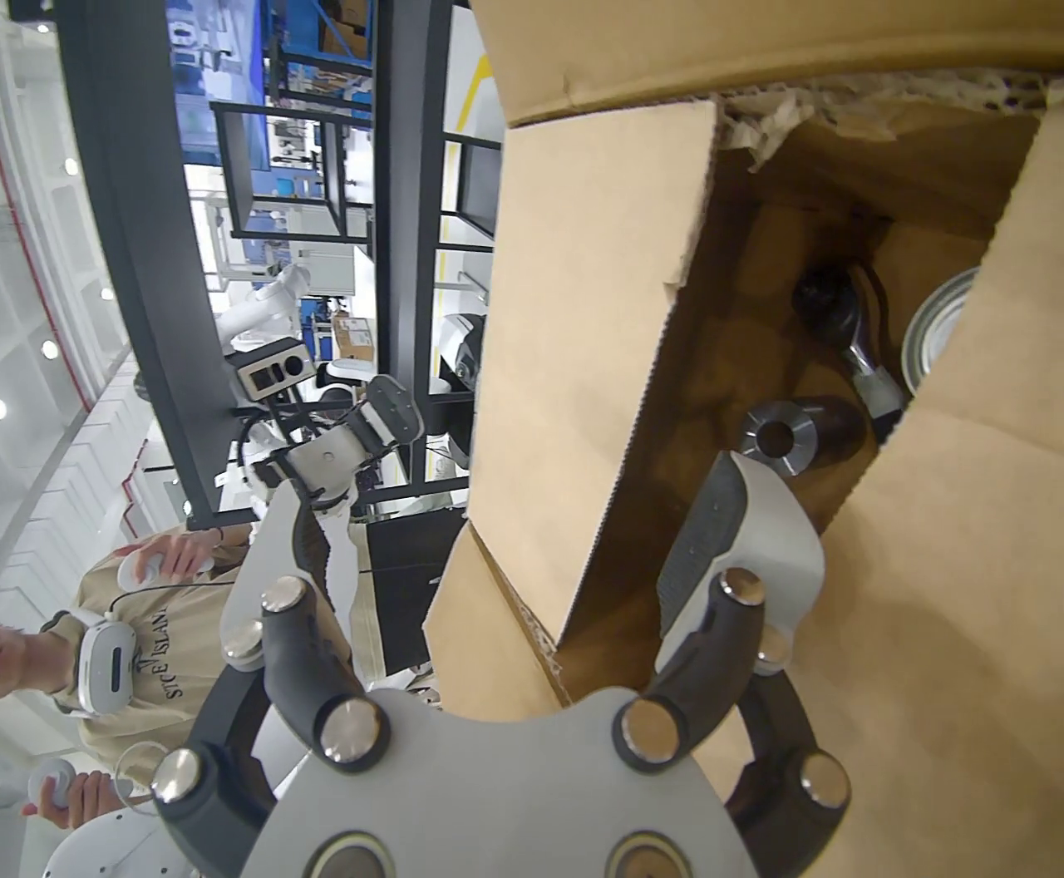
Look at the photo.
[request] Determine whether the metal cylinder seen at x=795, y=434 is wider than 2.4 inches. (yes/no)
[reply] No.
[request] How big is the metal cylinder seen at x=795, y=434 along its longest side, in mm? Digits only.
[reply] 58
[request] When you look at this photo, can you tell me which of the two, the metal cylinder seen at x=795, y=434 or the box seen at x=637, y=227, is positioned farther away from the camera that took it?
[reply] metal cylinder
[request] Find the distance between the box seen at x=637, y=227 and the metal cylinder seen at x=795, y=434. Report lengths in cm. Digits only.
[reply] 13.0
